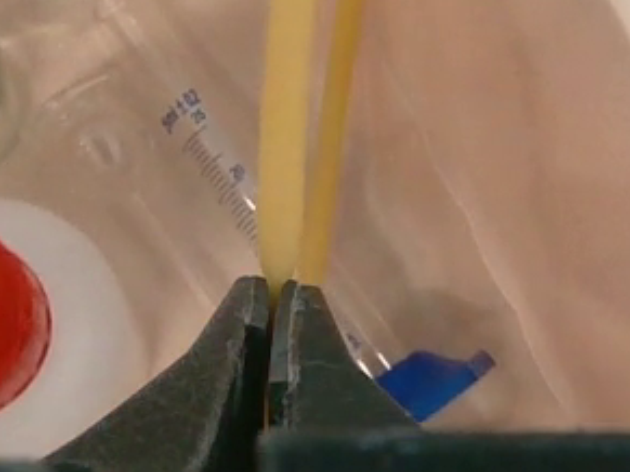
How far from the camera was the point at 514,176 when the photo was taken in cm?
24.2

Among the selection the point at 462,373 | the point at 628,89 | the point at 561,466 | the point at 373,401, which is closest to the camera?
the point at 561,466

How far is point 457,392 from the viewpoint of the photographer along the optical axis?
256 mm

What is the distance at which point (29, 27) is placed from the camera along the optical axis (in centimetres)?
30.4

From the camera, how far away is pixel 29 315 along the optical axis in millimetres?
158

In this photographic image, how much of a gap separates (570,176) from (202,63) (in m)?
0.138

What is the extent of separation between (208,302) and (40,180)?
65 mm

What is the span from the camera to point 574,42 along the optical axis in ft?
0.627

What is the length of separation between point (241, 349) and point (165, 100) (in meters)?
0.203

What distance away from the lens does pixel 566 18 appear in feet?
0.626

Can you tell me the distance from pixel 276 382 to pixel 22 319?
0.227ft

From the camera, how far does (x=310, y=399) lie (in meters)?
0.095

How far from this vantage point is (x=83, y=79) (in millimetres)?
302

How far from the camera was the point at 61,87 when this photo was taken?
0.301 metres

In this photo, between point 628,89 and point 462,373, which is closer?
point 628,89

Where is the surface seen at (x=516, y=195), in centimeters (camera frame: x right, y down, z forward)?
(5.3, -1.1, 24.7)

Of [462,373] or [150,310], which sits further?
[150,310]

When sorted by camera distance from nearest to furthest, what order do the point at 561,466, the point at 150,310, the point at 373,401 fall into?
the point at 561,466
the point at 373,401
the point at 150,310

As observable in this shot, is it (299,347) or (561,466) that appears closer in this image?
(561,466)

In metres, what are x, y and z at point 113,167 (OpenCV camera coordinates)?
(-0.064, -0.022, 0.297)

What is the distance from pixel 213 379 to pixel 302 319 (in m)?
0.025

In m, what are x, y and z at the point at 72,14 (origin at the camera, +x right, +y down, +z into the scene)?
(-0.080, -0.073, 0.306)

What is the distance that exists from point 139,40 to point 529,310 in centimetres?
15.1
